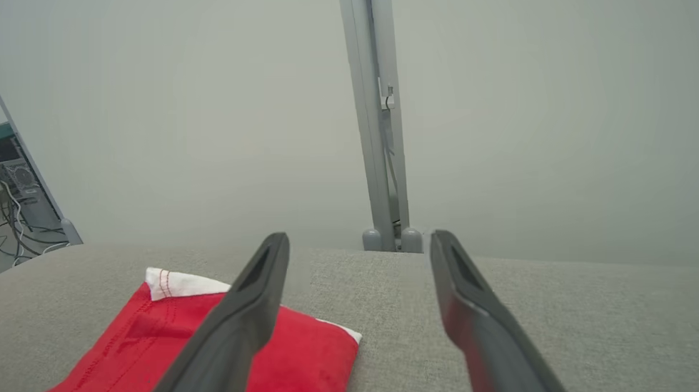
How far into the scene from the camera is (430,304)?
0.292 meters

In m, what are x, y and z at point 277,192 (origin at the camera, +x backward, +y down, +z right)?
(-0.739, -0.006, -0.152)

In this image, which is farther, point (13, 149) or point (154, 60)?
point (13, 149)

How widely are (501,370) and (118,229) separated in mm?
1148

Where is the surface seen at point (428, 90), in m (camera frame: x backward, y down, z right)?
(-0.558, -0.165, 0.123)

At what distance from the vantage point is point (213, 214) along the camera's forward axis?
32.64 inches

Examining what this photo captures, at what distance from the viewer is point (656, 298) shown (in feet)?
0.873

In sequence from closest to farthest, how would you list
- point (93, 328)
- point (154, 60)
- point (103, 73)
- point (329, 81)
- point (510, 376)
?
point (510, 376)
point (93, 328)
point (329, 81)
point (154, 60)
point (103, 73)

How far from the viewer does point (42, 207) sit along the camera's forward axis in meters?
1.532

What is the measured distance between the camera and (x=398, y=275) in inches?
13.59

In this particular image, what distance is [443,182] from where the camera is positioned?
0.614 m

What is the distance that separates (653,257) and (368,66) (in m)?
0.545

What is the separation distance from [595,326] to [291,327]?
21.7 cm

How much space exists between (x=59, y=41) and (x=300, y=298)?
84.2 cm

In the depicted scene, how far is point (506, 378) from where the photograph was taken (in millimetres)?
61

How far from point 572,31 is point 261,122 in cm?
51.5

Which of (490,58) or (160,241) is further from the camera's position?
(160,241)

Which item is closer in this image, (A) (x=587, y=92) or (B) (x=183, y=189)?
(A) (x=587, y=92)

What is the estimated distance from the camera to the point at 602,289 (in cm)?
28.6

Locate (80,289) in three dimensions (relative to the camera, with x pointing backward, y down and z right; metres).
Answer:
(-0.401, 0.109, -0.312)

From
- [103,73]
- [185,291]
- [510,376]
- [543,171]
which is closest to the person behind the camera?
[510,376]

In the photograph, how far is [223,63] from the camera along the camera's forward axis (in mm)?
652

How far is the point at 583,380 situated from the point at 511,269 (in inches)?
5.42
